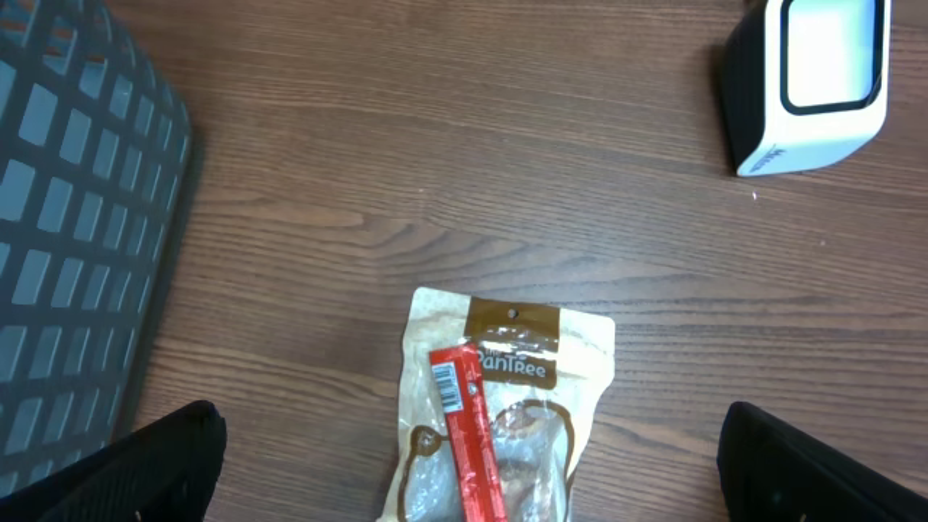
Input: What's the remaining forward stroke to the white barcode label? Report lengths in centimetres.
Output: 19.0 cm
Input: Do I correct left or right to get aligned with the beige snack bag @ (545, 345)?
Output: Right
Input: How far to the side of the end effector does the white barcode label lie? Report lengths in centimetres.
Output: Left 1.5 cm
Input: Report the distance the beige snack bag lies ahead of the fingertips along the gripper's heading. Report lengths in centimetres.
Output: 21.4 cm
